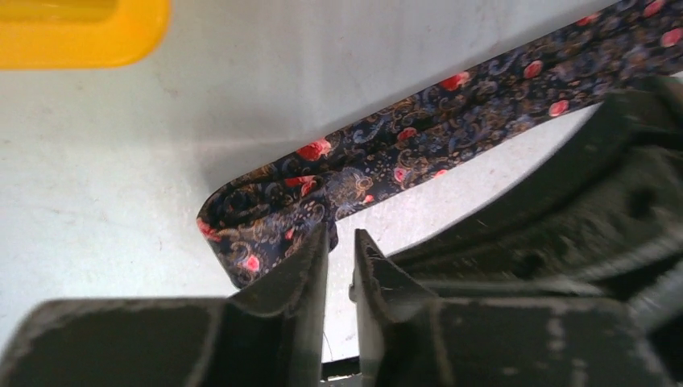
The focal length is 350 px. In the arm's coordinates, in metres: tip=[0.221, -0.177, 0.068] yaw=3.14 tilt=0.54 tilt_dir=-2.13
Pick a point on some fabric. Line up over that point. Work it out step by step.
Fabric: at (551, 76)
Spot straight below the gripper: (320, 205)
Offset right in the picture ≈ 0.150 m
Offset up in the picture ≈ 0.055 m
Picture right, in the arm's axes = (cos(yaw), sin(yaw)) = (cos(3.14), sin(3.14)) = (-1.000, 0.002)
Picture up, in the arm's axes = (-sin(yaw), cos(yaw)) = (-0.002, -1.000)
Move = offset right × picture right + offset up × picture up = 0.150 × (-1.000, 0.002) + 0.055 × (-0.002, -1.000) = (-0.150, -0.055) m
Target = tip + move = (0.221, -0.177) + (-0.150, -0.055) = (0.071, -0.232) m
Length of the move = √((-0.150)² + (-0.055)²) = 0.160 m
Already lined up (within 0.02 m)? 0.160 ≥ 0.02, so no
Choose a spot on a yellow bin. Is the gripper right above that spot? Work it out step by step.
Yellow bin: at (60, 34)
Spot straight below the gripper: (320, 205)
Offset right in the picture ≈ -0.077 m
Offset up in the picture ≈ 0.079 m
Picture right, in the arm's axes = (cos(yaw), sin(yaw)) = (cos(3.14), sin(3.14)) = (-1.000, 0.002)
Picture up, in the arm's axes = (-sin(yaw), cos(yaw)) = (-0.002, -1.000)
Move = offset right × picture right + offset up × picture up = -0.077 × (-1.000, 0.002) + 0.079 × (-0.002, -1.000) = (0.077, -0.079) m
Target = tip + move = (0.221, -0.177) + (0.077, -0.079) = (0.298, -0.256) m
Length of the move = √(0.077² + (-0.079)²) = 0.110 m
Lined up (within 0.02 m)? 0.110 ≥ 0.02, so no
